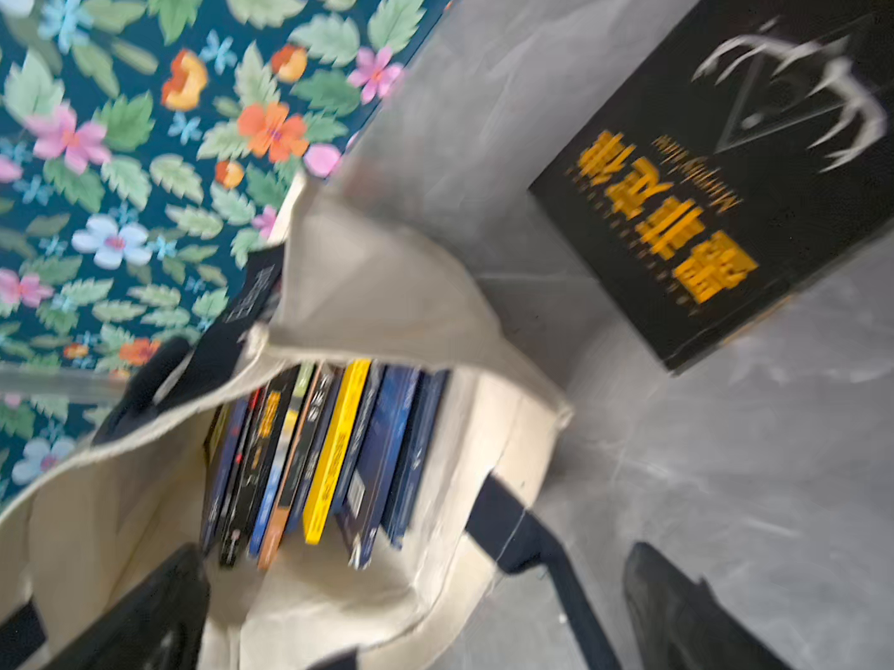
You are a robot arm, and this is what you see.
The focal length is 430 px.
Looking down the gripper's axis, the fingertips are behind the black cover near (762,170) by 0.156 m.
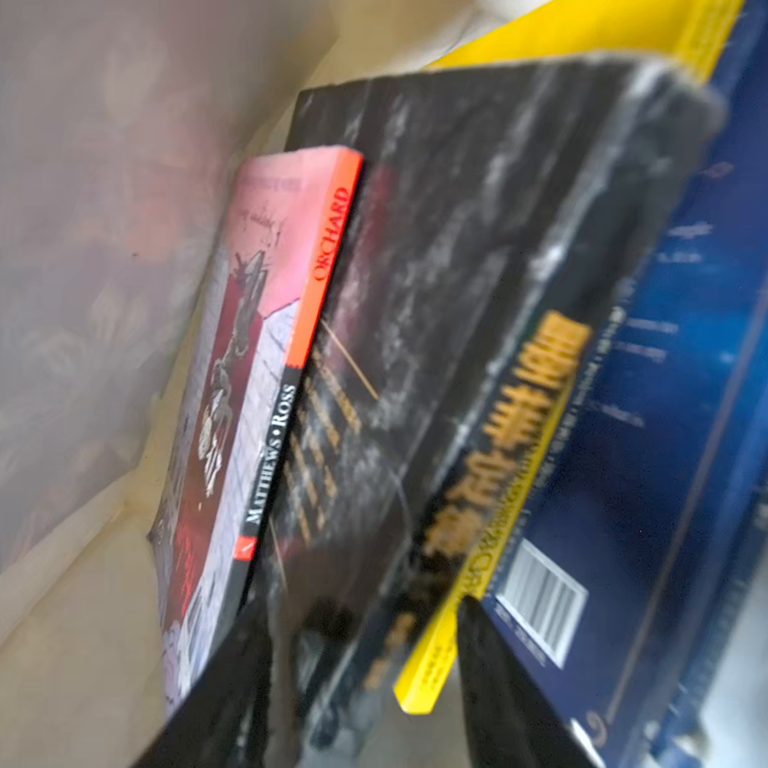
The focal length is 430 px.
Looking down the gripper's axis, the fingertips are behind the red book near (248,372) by 0.051 m.
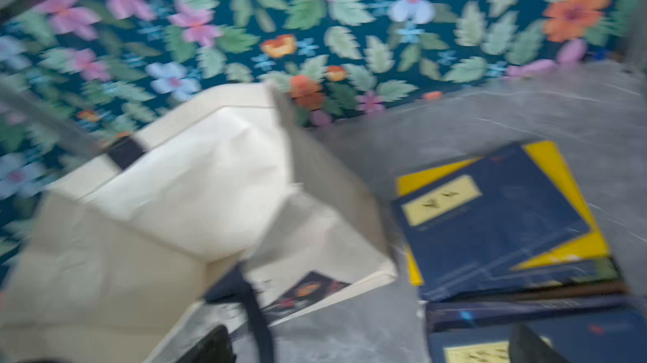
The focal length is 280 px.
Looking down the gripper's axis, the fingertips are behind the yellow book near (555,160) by 0.257 m.
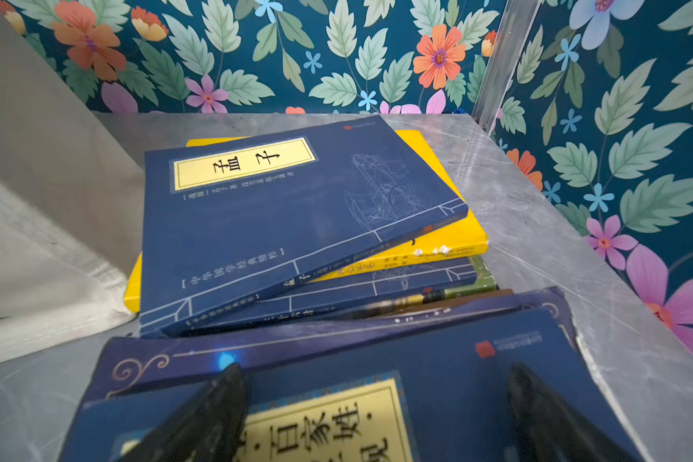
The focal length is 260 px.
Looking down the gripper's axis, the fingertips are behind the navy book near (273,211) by 0.089 m.
